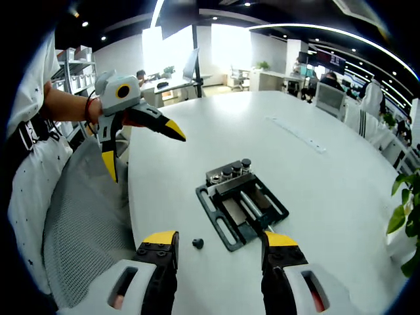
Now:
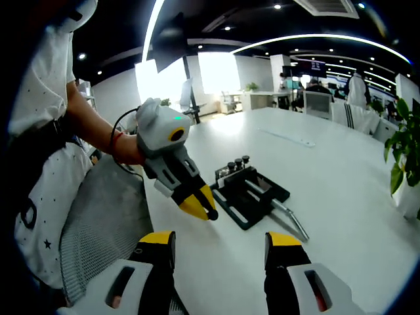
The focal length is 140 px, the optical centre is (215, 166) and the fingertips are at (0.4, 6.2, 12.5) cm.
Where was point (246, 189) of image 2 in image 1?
[240, 201]
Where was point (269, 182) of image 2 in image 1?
[268, 194]
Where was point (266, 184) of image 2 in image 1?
[264, 199]
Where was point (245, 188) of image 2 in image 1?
[239, 200]
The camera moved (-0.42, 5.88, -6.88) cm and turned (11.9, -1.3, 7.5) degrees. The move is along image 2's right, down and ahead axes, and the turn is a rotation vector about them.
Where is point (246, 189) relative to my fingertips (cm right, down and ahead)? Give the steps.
Same point in image 1: (240, 201)
Lens distortion: small
Without the rotation = (240, 201) rotated by (-11.9, 1.3, -7.5) degrees = (252, 230)
Parallax in y = 230 - 189 = 41 px
Pixels from centre = 230 - 166 = 64 px
Depth = (focal length * move down - pixels from centre * move ahead) / parallax = (140 * 5.88 - 64 * (-6.88)) / 41 = (823.2 - (-440.32)) / 41 = 1263.52 / 41 = 30.8 cm
Right of the camera = (x - centre x) * depth / focal length = (246 - 215) * 30.8 / 140 = 6.8 cm
Down from the camera = (y - centre y) * depth / focal length = (189 - 166) * 30.8 / 140 = 5.1 cm
From the fingertips = (right, down, depth) - fingertips = (6.8, 5.1, 30.8) - (0.4, 6.2, 12.5) = (6.4, -1.1, 18.3) cm
Is that point where the fingertips would close? no
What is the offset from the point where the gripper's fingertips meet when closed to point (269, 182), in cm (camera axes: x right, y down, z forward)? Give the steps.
Same point in image 1: (268, 194)
Lens distortion: small
Without the rotation = (268, 194) rotated by (-11.9, 1.3, -7.5) degrees = (280, 218)
Parallax in y = 218 - 182 = 36 px
Pixels from centre = 218 - 166 = 52 px
Depth = (focal length * move down - pixels from centre * move ahead) / parallax = (140 * 5.88 - 52 * (-6.88)) / 36 = (823.2 - (-357.76)) / 36 = 1180.96 / 36 = 32.8 cm
Right of the camera: about 13.4 cm
Down from the camera: about 3.9 cm
From the fingertips = (right, down, depth) - fingertips = (13.4, 3.9, 32.8) - (0.4, 6.2, 12.5) = (13.0, -2.3, 20.3) cm
Is that point where the fingertips would close? no
